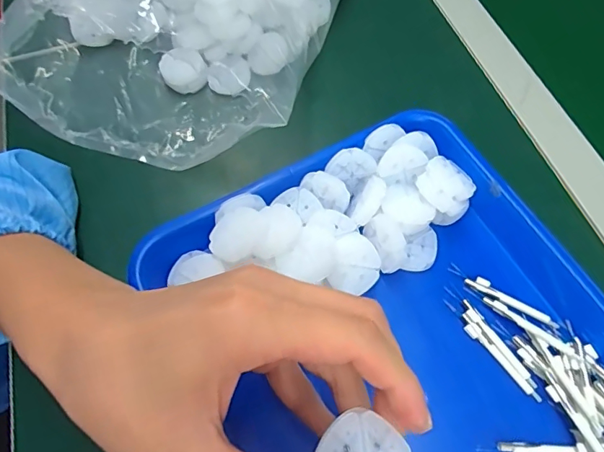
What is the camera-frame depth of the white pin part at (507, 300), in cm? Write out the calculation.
Edges: (452, 271), (559, 325)
Real size across the view ~ 7.5 cm
Size in the image = sqrt((559 - 452)**2 + (325 - 271)**2) = 120 px
Focal length ~ 460 px
Distance = focal length * real size / size in the image = 460 * 7.5 / 120 = 28.8 cm
